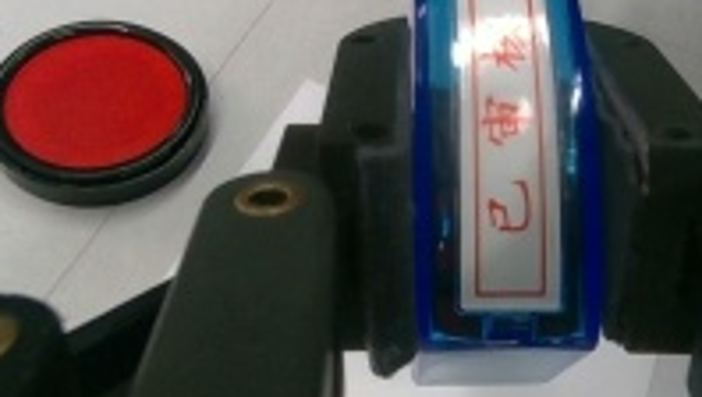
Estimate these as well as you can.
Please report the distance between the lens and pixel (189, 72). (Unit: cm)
about 26.7 cm
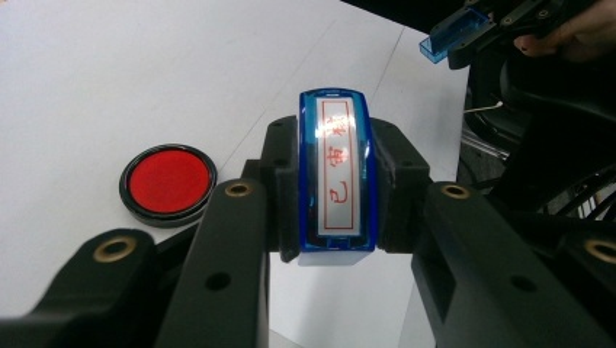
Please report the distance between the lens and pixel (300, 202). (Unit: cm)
about 9.3 cm
